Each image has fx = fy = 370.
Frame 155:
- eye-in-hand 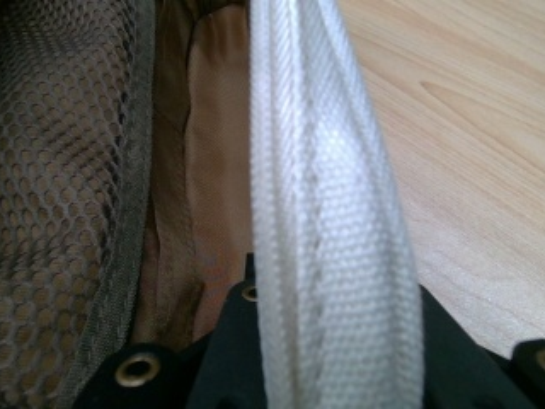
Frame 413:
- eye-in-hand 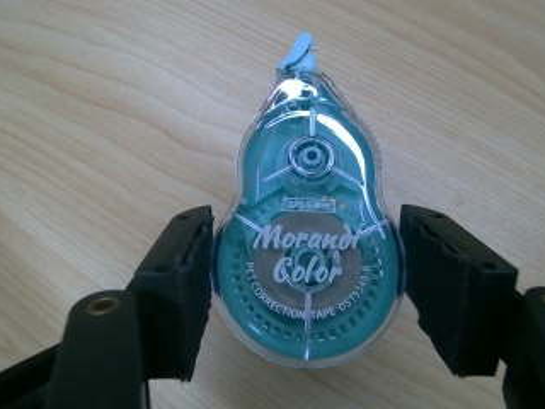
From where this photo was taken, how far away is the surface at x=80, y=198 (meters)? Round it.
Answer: 0.16 m
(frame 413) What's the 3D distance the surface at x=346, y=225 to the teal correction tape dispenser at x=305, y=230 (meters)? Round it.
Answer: 0.01 m
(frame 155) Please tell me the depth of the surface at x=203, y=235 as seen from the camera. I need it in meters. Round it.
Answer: 0.14 m
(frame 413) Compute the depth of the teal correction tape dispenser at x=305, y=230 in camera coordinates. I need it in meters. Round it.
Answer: 0.08 m
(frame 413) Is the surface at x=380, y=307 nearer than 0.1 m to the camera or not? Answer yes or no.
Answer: Yes
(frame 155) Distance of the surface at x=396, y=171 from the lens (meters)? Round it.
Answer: 0.16 m
